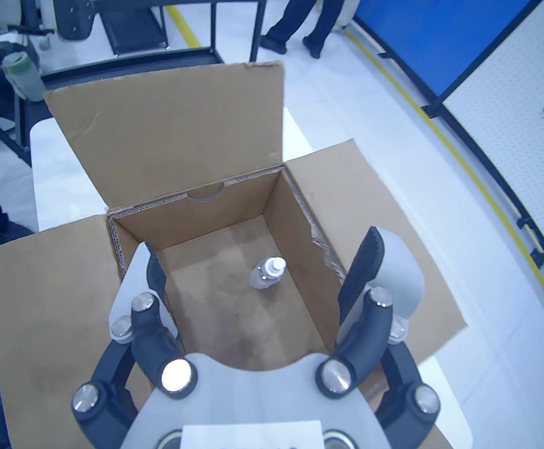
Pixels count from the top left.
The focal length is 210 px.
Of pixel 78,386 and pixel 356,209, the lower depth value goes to pixel 78,386.
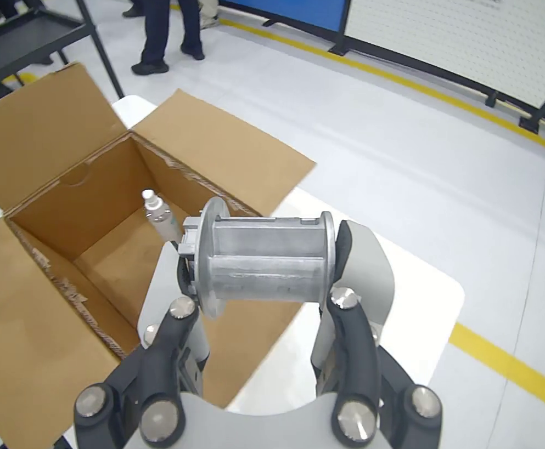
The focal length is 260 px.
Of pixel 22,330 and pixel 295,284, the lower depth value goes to pixel 295,284.
